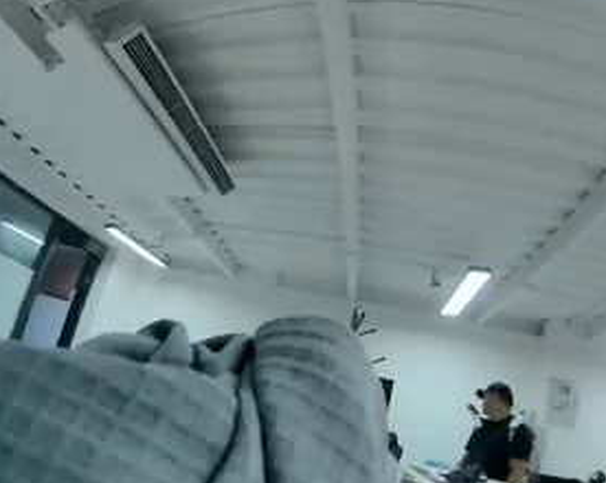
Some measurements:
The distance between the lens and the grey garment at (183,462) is 56 mm.
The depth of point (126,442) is 54 mm.
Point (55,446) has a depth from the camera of 48 mm.
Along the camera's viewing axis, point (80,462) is 48 mm out.
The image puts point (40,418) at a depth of 49 mm.
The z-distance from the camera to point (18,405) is 49 mm.
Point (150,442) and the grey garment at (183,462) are 8 mm apart.
